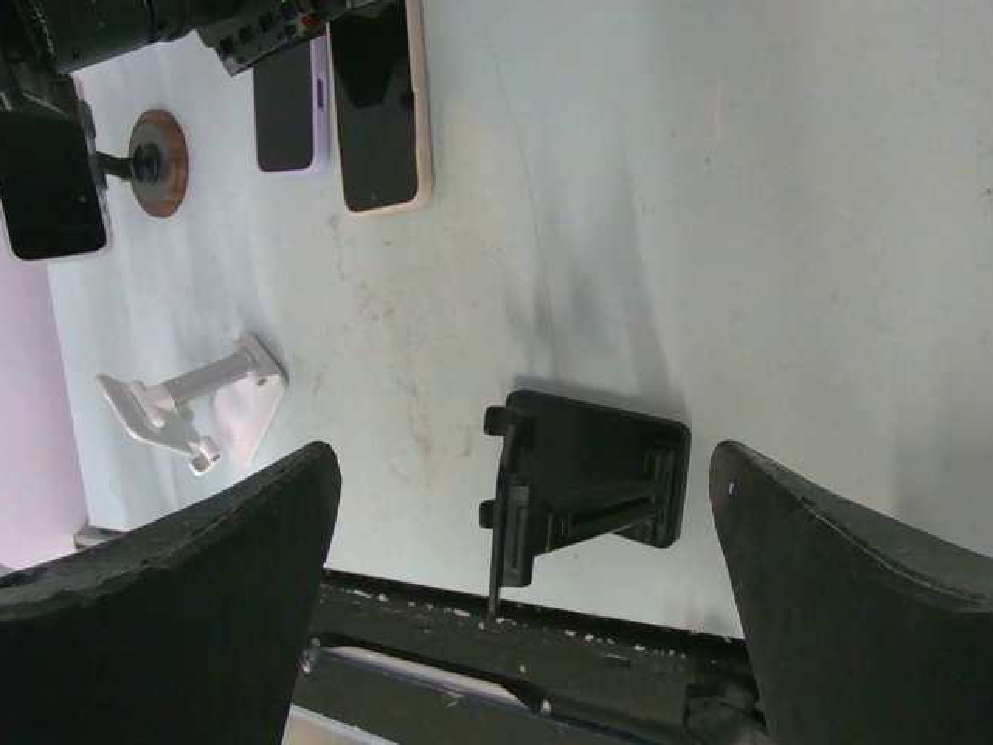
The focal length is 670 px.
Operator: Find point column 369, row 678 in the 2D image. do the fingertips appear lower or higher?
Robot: The fingertips are higher in the 2D image.
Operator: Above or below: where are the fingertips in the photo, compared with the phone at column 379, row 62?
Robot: The fingertips appear below the phone at column 379, row 62 in the photo.
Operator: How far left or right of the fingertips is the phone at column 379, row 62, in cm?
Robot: For the phone at column 379, row 62: 9.1 cm to the left.
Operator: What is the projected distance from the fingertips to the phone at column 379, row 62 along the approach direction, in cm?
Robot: 33.9 cm along the approach axis.
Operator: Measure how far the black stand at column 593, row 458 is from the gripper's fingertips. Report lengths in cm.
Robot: 22.3 cm, roughly.
